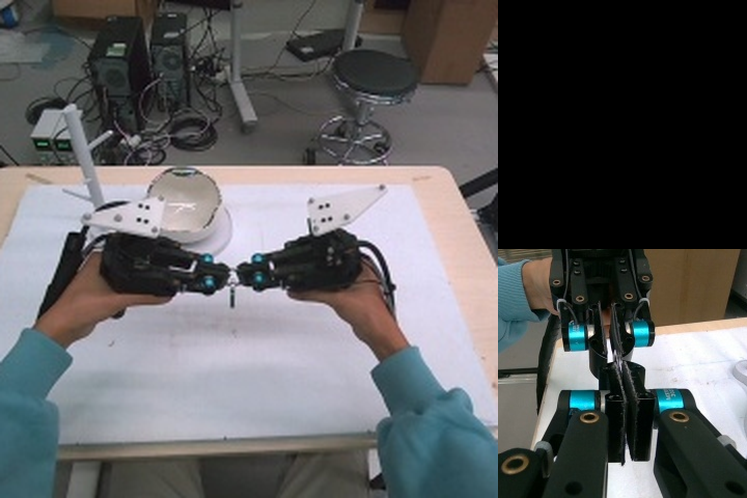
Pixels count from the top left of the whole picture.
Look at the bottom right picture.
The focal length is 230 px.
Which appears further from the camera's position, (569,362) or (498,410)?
(498,410)

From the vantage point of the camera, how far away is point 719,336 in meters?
0.546

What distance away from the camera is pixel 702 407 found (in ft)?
1.216

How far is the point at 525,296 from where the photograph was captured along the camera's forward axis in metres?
0.251

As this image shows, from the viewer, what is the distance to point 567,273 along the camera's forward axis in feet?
0.561

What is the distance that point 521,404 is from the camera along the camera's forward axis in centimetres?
141.5

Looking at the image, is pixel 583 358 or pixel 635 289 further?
pixel 583 358

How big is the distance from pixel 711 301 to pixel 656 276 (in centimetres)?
54.3

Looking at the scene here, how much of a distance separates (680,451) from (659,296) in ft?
6.395

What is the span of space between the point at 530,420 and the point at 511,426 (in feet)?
0.369

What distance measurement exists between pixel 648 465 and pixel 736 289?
8.547 ft

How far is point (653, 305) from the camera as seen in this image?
6.308 ft

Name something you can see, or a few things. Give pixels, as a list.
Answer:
- strip (613, 358)

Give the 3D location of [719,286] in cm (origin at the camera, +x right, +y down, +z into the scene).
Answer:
(77.7, -70.2, 192.1)

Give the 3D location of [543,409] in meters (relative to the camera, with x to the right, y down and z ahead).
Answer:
(-0.140, 0.063, 0.385)

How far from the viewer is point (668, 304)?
75.96 inches

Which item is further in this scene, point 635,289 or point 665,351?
point 665,351

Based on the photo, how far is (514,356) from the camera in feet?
6.196
